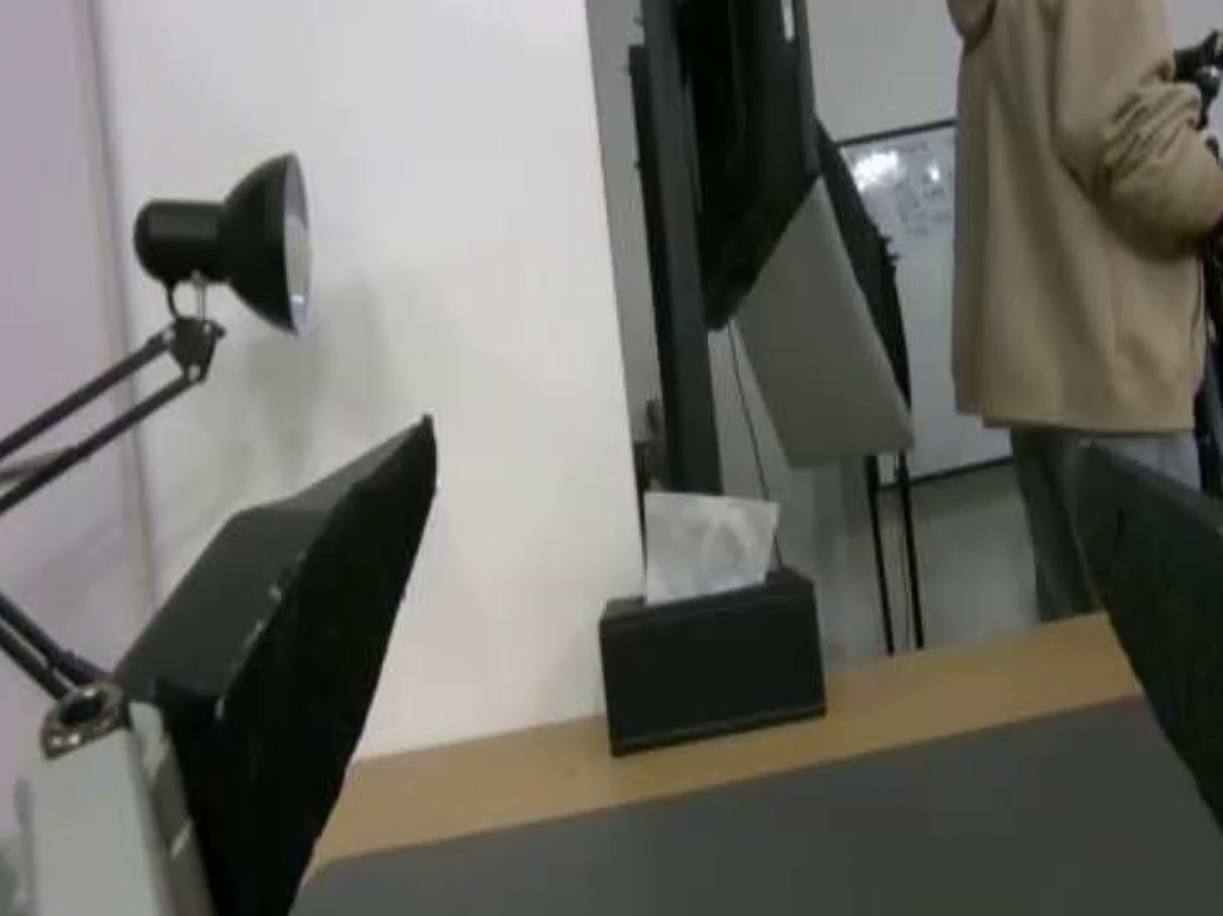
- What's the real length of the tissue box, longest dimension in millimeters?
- The longest side of the tissue box is approximately 197 millimeters.
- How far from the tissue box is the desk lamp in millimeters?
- The distance from the desk lamp to the tissue box is 520 millimeters.
